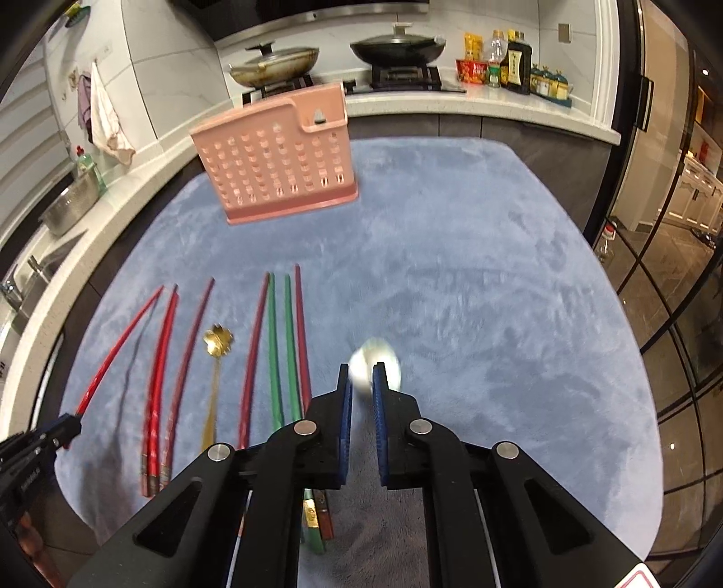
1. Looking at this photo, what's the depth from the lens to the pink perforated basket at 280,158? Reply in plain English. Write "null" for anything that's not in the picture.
Seen from the camera, the pink perforated basket at 280,158 lies at a depth of 0.279 metres.
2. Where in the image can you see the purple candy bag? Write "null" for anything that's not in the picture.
null
